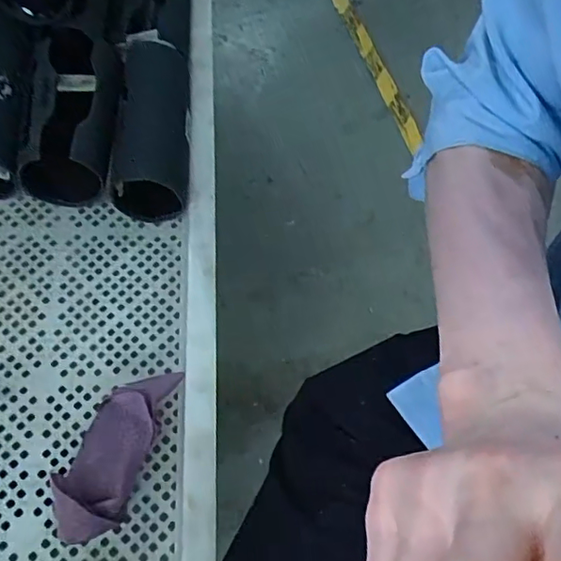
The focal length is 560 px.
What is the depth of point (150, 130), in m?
0.53
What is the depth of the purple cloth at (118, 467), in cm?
45.5
